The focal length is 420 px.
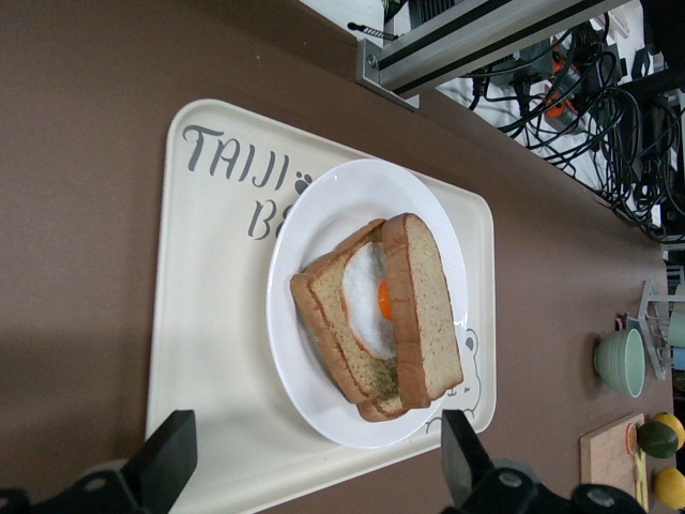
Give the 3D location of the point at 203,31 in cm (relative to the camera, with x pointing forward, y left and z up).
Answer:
(28.0, 9.7, 15.7)

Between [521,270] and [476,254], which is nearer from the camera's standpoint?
[476,254]

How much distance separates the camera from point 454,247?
1.308 ft

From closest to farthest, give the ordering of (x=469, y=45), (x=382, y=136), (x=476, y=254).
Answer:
(x=469, y=45) < (x=382, y=136) < (x=476, y=254)

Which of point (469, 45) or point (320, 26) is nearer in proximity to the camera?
point (469, 45)

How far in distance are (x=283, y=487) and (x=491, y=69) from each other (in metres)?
0.48

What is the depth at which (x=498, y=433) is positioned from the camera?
1.648 feet

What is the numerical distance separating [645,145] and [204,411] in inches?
43.52

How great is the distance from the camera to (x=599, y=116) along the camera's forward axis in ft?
2.54

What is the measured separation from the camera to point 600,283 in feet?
2.62

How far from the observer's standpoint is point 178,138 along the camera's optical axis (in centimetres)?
26.1

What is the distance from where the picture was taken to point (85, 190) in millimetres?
228

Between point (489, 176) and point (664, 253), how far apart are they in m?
0.97

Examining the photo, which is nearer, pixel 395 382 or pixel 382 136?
pixel 395 382

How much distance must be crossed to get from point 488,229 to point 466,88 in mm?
176

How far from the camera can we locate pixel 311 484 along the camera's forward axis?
0.31 metres

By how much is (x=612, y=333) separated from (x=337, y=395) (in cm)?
65.4

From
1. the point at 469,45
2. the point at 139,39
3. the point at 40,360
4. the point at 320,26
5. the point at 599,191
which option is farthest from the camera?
the point at 599,191

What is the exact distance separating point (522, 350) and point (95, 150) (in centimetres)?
53.3

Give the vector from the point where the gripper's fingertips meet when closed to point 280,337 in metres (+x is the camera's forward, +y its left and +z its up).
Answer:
(0.099, 0.031, 0.014)

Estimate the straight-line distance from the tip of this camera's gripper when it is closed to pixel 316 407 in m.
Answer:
0.13

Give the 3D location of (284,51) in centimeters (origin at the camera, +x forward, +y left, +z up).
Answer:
(32.3, 4.8, 16.4)

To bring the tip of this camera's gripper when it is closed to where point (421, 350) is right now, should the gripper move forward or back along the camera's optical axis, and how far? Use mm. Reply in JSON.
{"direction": "forward", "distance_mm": 114}

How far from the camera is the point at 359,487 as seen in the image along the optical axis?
0.35 meters

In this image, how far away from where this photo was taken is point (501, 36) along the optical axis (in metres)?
0.32

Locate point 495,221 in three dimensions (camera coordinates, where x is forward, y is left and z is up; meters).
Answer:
(0.531, -0.191, 0.052)

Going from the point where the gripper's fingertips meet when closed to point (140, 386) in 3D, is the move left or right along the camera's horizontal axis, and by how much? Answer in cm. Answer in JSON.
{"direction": "left", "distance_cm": 10.9}
